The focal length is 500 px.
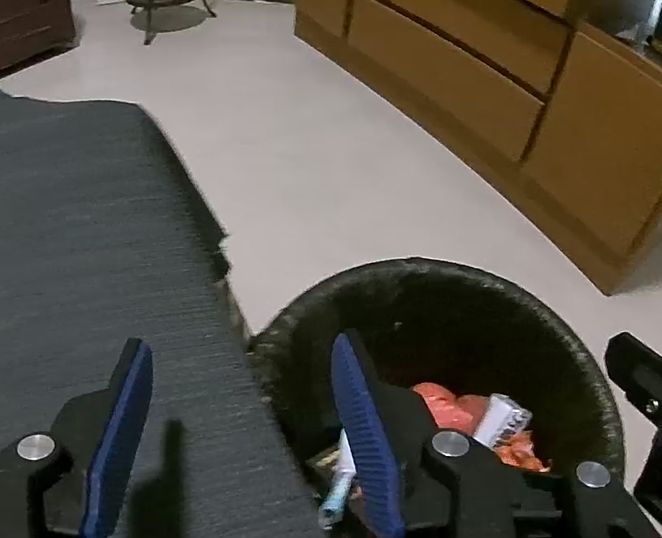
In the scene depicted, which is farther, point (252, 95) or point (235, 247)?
point (252, 95)

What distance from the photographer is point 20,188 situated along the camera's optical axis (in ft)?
0.612

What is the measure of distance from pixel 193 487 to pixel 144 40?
1.667 meters

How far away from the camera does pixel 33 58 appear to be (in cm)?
132.6

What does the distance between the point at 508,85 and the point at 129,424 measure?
3.487ft

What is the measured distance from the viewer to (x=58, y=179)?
194 millimetres

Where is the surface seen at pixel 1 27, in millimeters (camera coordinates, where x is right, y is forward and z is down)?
(-968, 1126, -726)

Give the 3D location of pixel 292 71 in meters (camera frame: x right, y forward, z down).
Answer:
(-0.101, 1.404, -0.585)

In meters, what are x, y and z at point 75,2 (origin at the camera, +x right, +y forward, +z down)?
(-1.030, 1.657, -1.113)

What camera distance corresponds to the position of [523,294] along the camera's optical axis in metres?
0.325

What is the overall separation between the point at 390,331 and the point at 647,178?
0.741 metres

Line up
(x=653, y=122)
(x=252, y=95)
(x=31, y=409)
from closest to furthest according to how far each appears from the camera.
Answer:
1. (x=31, y=409)
2. (x=653, y=122)
3. (x=252, y=95)

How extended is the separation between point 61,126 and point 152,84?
1205mm

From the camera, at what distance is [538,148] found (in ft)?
3.228

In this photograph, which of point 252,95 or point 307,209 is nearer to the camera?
point 307,209

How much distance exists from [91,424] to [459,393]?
12.83 inches

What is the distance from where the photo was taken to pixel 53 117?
22.9 centimetres

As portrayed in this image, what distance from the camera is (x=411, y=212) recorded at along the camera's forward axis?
1.068 m

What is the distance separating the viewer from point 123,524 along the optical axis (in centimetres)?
11.2

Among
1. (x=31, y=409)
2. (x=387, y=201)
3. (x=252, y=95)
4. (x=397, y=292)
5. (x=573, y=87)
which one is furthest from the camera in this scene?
(x=252, y=95)

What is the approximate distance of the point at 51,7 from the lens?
1218mm

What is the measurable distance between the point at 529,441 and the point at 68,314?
0.963 ft

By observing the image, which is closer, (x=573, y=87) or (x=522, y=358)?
(x=522, y=358)
